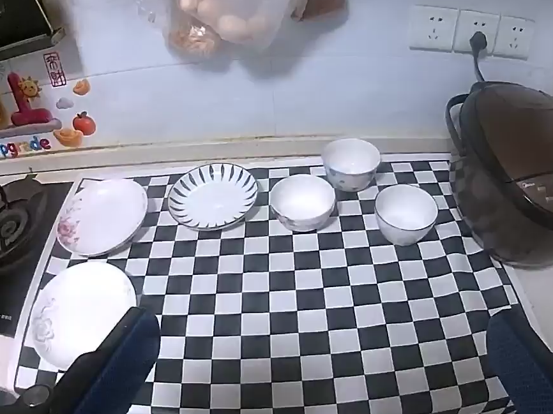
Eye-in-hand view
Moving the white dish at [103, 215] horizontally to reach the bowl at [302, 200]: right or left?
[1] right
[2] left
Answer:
[1] right
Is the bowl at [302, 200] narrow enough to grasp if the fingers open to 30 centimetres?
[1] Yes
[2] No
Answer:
[1] Yes
